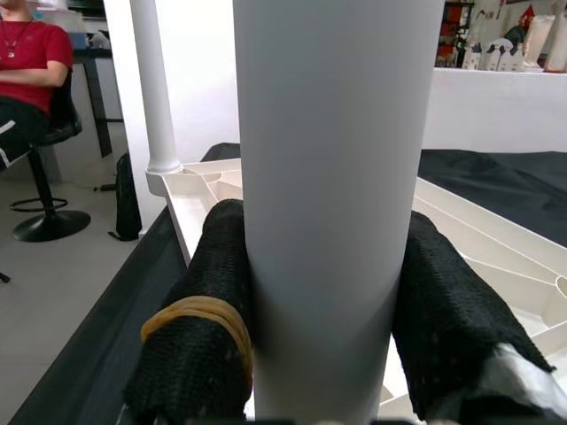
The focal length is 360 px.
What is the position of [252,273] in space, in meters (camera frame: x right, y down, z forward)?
(-0.006, 0.013, 0.074)

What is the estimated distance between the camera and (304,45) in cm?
5.4

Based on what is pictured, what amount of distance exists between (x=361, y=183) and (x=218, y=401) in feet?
0.140

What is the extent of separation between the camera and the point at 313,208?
0.061 metres

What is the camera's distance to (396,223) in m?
0.065

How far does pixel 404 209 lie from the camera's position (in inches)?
2.60

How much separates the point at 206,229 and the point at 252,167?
2.3 centimetres

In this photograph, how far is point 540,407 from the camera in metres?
0.054

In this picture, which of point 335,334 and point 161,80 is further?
point 161,80

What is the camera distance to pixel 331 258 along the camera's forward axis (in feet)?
0.208

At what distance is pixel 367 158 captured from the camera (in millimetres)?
59

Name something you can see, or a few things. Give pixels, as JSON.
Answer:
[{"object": "red shirt", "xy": [27, 44]}, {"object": "dark desk", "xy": [92, 57]}, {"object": "swivel office chair", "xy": [43, 220]}]

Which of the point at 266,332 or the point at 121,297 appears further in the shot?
the point at 121,297

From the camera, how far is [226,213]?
0.284ft

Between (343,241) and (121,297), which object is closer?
(343,241)

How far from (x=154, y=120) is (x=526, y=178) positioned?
702 mm

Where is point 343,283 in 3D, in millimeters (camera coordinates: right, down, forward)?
(11, 14, 65)

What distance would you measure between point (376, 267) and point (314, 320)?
1.6cm
